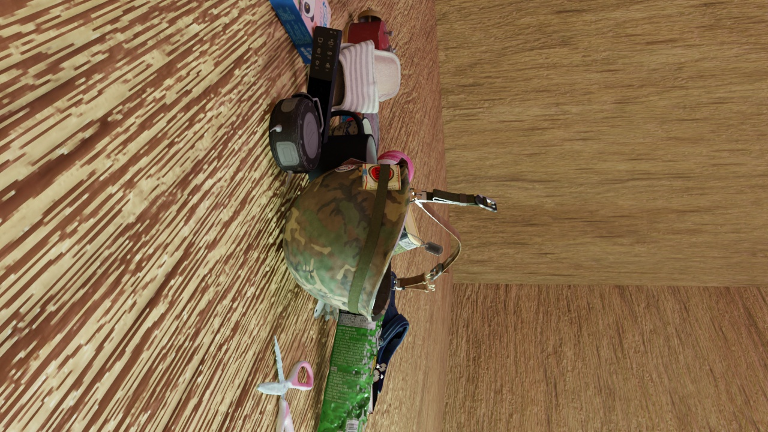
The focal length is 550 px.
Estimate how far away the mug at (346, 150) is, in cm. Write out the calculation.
Edge pixels: (308, 174), (377, 154)
True size ≈ 10.5 cm
Size in pixels = √((377 − 308)² + (174 − 154)²) = 72 px
Distance = focal length × true size / size in pixels = 550 × 10.5 / 72 = 80.2 cm
